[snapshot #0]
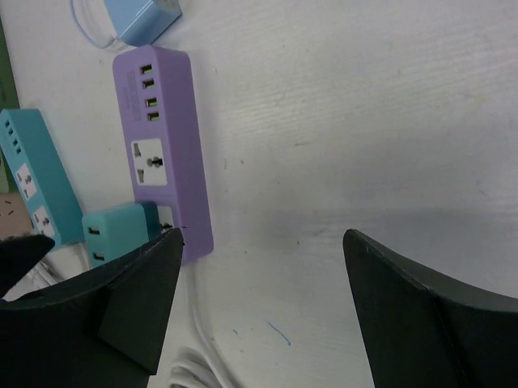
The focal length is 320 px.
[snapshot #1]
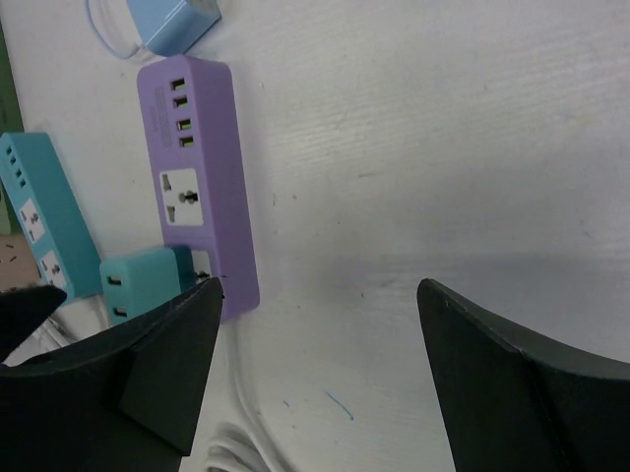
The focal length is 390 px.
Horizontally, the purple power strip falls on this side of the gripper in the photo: left
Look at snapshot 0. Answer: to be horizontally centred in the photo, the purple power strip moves right.
